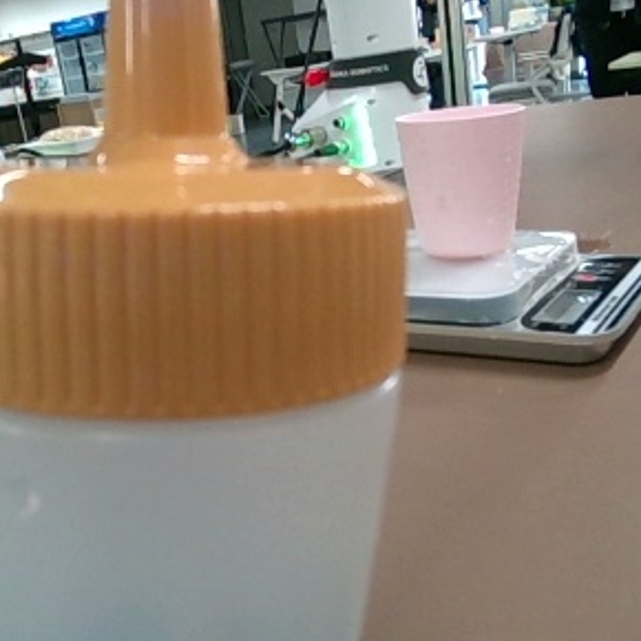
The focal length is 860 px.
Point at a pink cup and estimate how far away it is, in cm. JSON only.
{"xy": [460, 151], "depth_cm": 47.9}
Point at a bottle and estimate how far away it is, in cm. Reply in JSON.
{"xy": [164, 323], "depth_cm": 7.2}
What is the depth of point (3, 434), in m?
0.078
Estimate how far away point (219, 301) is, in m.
0.073
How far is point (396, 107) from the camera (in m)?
1.055
